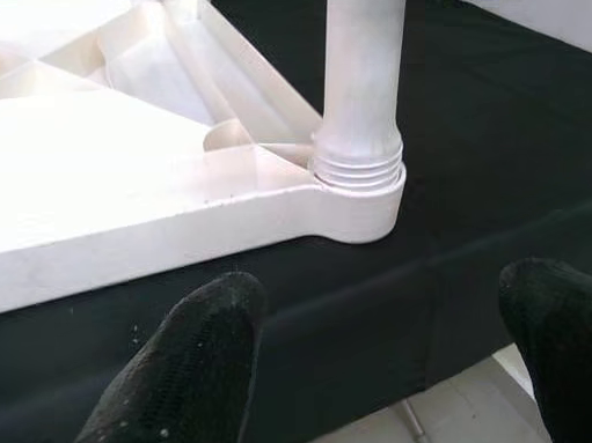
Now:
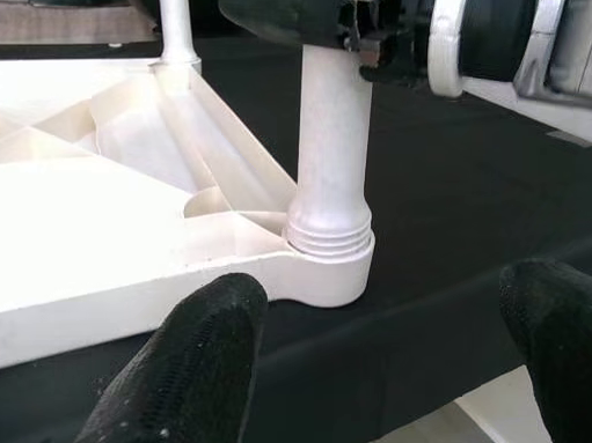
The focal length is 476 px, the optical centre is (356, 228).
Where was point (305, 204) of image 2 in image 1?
[332, 132]
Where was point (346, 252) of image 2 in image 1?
[377, 184]
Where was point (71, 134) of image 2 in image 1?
[80, 68]
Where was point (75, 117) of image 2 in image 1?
[83, 50]
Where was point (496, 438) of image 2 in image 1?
[523, 382]
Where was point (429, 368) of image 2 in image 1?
[465, 313]
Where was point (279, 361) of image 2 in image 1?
[306, 303]
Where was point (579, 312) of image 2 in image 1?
on the gripper
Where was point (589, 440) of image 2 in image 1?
on the gripper
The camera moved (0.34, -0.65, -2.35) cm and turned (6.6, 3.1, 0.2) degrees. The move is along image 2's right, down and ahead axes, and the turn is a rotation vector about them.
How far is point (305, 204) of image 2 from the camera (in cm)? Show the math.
In image 1: (332, 132)
Lens distortion: small
Corrected for the turn = (332, 132) rotated by (-6.6, -3.1, -0.2) degrees = (306, 188)
Parallax in y = 188 - 204 = -16 px
Pixels from centre = 188 - 228 = -40 px
Depth = (focal length * move down - pixels from centre * move ahead) / parallax = (476 * (-0.65) - (-40) * (-2.35)) / (-16) = (-309.4 - 94) / (-16) = -403.4 / (-16) = 25.2 cm
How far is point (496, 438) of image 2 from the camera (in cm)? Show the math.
In image 1: (523, 382)
Lens distortion: small
Corrected for the turn = (523, 382) rotated by (-6.6, -3.1, -0.2) degrees = (502, 441)
Parallax in x = 502 - 496 = 6 px, too small to triangulate
Depth by eye: about 84.6 cm
